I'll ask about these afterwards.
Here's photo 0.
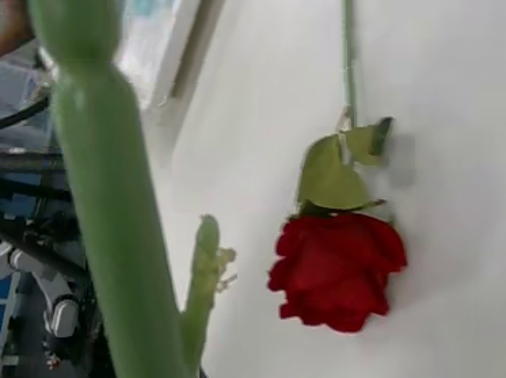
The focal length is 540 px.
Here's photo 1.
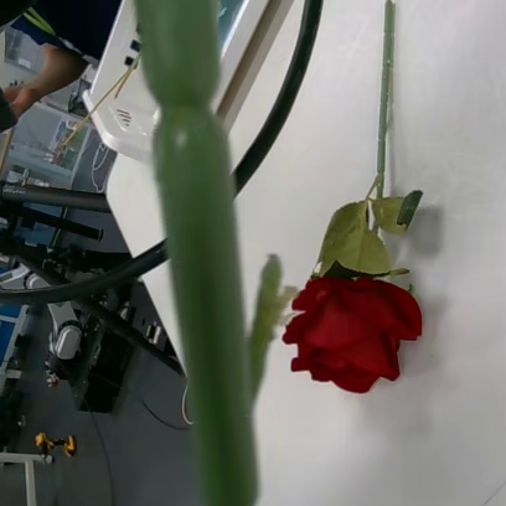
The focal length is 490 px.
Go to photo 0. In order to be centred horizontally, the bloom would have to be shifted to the left.
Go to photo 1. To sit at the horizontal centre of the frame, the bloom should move left.
